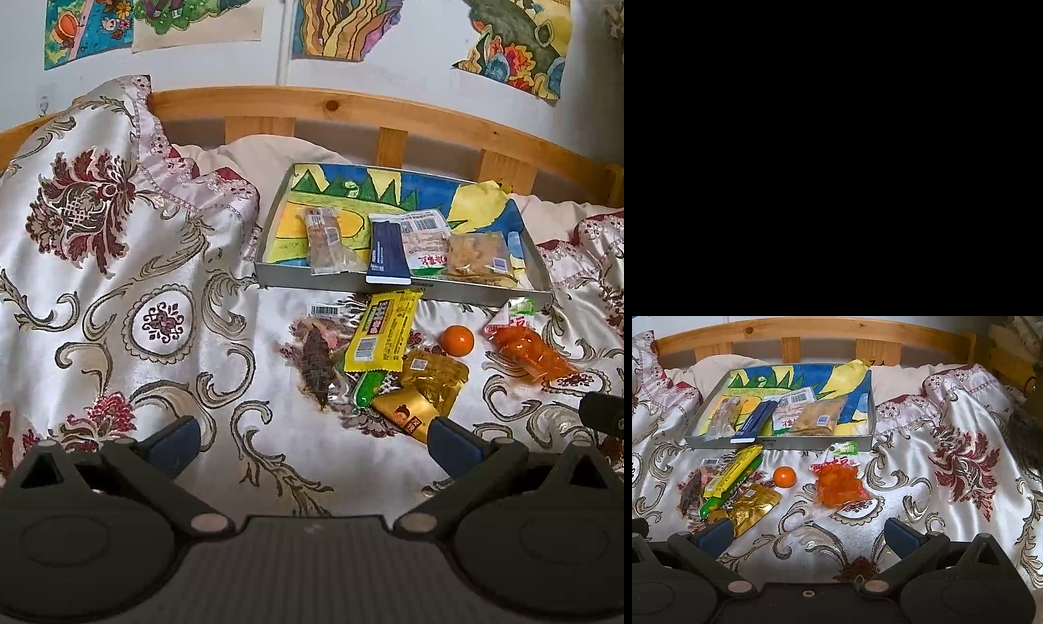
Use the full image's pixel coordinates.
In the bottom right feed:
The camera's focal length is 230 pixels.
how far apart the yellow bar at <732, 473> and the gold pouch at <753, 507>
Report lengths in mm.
65
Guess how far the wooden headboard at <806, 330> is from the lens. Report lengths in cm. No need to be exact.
51
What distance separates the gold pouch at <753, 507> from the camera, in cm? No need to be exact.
30
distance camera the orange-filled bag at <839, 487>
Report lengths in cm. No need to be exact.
30
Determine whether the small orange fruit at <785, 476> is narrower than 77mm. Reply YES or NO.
YES
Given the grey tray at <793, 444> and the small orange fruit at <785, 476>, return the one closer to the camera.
small orange fruit
